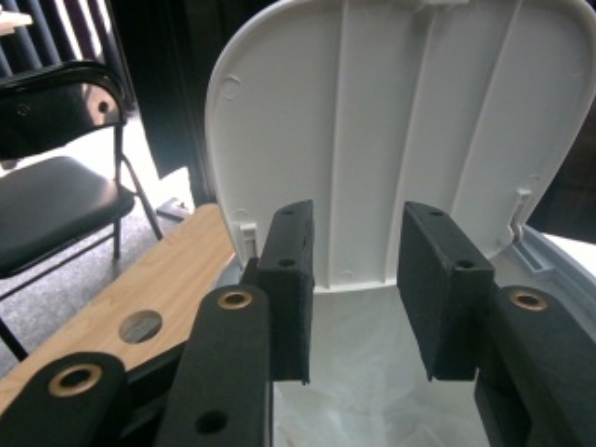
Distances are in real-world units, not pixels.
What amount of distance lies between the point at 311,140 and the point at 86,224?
36.08 inches

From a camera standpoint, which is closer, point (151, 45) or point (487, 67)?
point (487, 67)

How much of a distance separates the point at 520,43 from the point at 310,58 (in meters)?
0.083

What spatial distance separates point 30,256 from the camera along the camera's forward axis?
2.859 feet

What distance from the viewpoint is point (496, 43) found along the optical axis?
149mm

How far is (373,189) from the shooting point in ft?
0.615

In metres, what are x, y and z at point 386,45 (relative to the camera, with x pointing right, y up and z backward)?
(0.032, 0.064, -0.143)

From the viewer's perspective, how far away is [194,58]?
135.7cm

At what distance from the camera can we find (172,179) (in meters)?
1.663

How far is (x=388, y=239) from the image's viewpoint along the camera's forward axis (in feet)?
0.691

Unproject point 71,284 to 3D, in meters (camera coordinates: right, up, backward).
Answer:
(-0.730, -0.197, -1.345)

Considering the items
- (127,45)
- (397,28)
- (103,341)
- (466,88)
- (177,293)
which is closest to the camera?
(397,28)

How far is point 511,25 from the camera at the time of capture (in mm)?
145

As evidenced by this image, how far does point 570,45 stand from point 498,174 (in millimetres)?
62

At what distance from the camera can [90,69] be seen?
30.67 inches

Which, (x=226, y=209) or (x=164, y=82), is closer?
(x=226, y=209)

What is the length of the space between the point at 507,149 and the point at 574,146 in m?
1.084
